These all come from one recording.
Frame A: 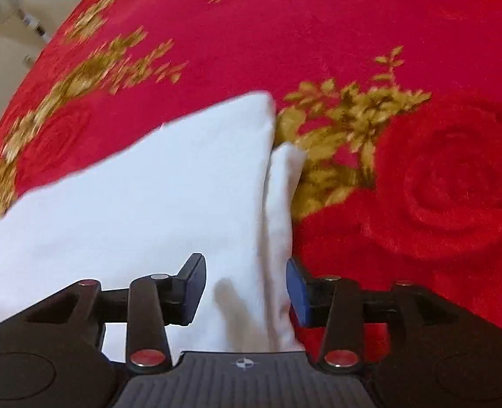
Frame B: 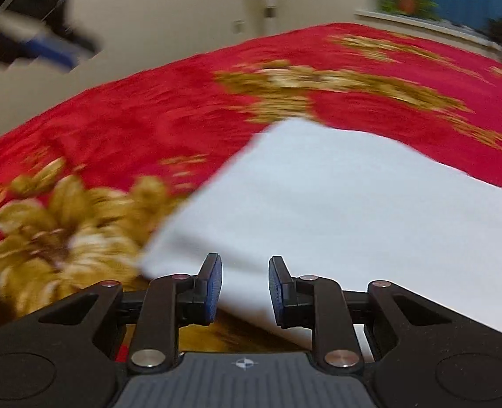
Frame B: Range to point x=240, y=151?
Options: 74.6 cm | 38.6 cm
38.6 cm
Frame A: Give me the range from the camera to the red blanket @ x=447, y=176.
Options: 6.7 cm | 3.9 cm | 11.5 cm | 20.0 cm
20.0 cm
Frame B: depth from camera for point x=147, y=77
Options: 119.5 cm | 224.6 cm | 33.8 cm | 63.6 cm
63.6 cm
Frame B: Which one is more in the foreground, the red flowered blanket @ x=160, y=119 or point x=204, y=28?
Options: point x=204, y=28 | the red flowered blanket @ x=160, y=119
the red flowered blanket @ x=160, y=119
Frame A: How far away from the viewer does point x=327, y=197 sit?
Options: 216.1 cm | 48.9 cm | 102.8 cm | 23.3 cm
23.3 cm
